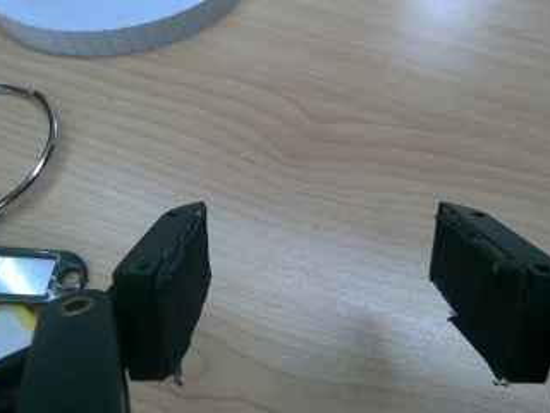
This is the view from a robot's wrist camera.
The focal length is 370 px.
What distance is the spot at pixel 231,23 from the camera at?
0.220 meters
distance from camera to the spot at pixel 342,288?
0.140 meters
depth of the spot at pixel 384,138
0.175 meters
Distance of the spot at pixel 329,83 relative to the spot at pixel 85,288?
0.147 meters
how far away is the spot at pixel 124,226 from the spot at pixel 241,238
0.049 meters
